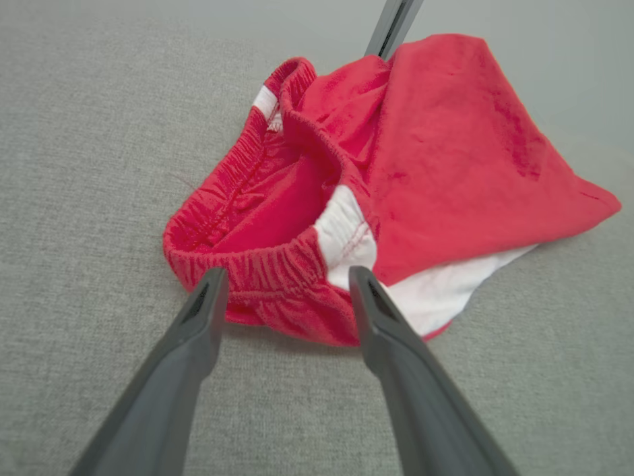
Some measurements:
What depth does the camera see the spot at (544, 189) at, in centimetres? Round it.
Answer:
25
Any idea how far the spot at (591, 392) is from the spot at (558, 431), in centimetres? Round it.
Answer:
4
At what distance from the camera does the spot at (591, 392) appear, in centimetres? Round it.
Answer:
18
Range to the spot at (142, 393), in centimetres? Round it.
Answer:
6
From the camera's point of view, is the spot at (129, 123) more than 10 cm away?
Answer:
yes
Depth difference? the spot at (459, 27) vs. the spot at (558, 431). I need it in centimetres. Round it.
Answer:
53
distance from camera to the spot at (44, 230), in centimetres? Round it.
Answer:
14
